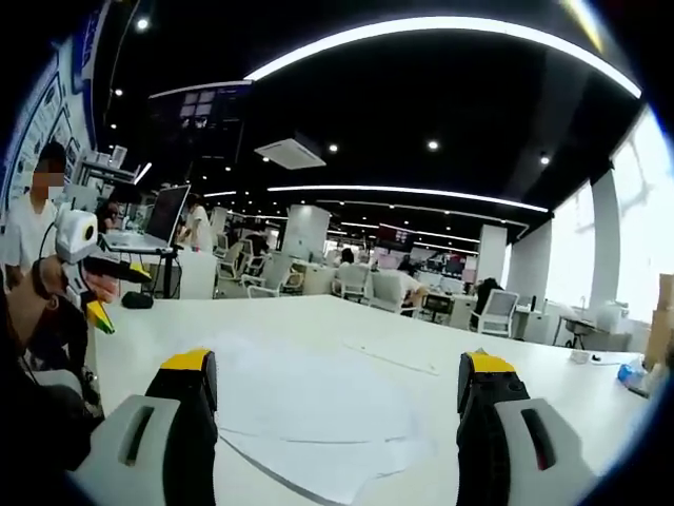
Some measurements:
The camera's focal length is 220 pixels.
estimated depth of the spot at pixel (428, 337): 2.4 feet
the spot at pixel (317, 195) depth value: 17.1 feet
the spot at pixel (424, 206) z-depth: 15.8 feet
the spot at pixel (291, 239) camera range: 17.7 feet
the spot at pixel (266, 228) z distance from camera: 17.7 feet
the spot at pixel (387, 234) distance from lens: 10.5 feet
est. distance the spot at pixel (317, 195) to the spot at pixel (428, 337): 16.0 feet
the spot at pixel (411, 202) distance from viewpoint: 16.0 feet
